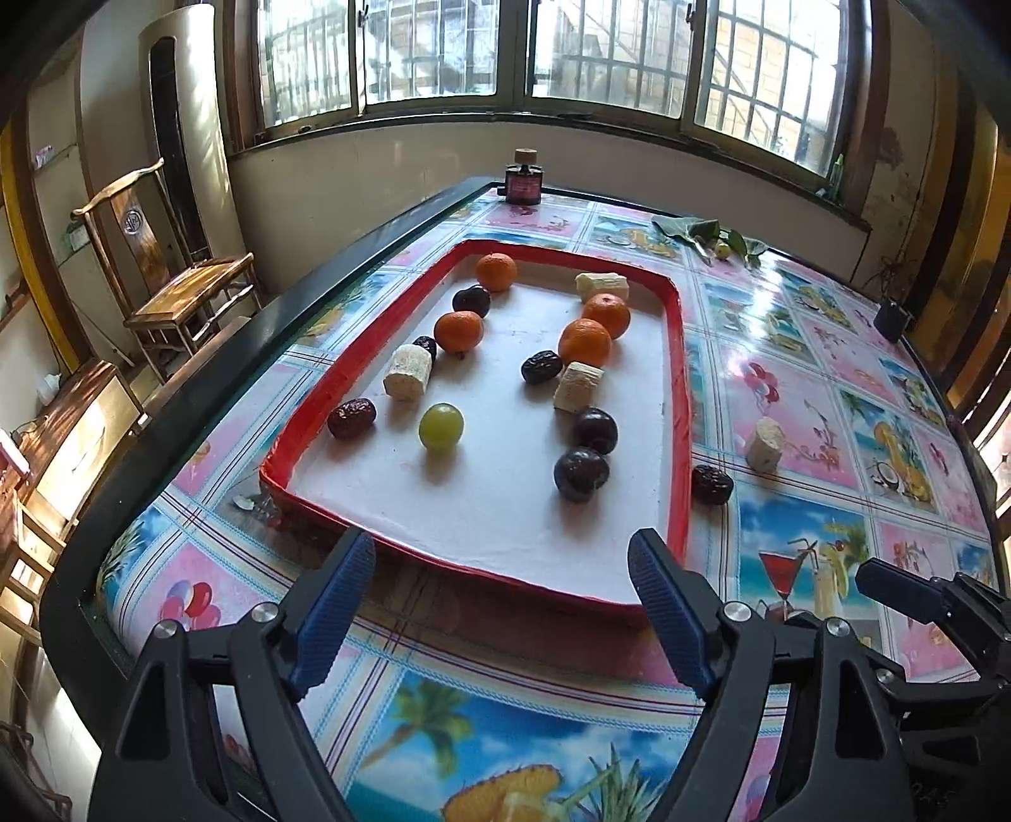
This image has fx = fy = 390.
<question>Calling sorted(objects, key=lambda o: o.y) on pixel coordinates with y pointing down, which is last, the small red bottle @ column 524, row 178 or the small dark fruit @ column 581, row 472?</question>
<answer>the small dark fruit</answer>
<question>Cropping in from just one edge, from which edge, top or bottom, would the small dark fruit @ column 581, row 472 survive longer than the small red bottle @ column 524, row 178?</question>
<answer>top</answer>
